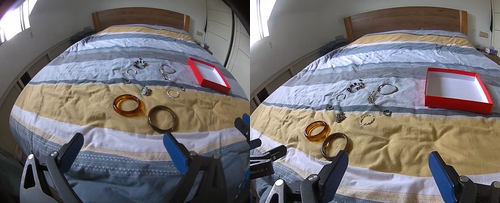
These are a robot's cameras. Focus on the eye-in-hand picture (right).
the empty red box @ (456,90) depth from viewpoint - 37.7 cm.
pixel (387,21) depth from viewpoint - 164.5 cm.
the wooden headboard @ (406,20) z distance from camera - 155.1 cm.
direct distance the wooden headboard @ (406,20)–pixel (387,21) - 28.6 cm.
